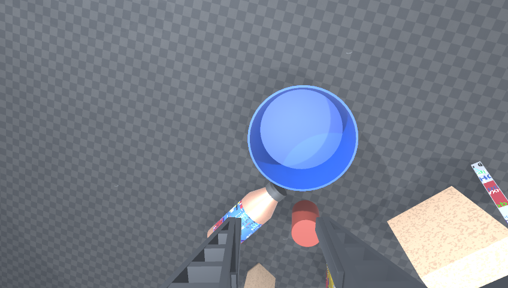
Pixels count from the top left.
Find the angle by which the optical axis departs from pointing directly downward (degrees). 17°
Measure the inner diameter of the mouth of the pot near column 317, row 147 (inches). 5.0 inches
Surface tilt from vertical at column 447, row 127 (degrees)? 90°
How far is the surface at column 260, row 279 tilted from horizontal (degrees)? 90°
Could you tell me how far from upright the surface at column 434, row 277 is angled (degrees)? 90°
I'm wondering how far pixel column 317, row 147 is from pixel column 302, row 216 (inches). 3.8 inches
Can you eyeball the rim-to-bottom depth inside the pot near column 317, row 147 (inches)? 2.2 inches
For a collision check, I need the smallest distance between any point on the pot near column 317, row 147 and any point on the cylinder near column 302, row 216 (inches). 1.7 inches
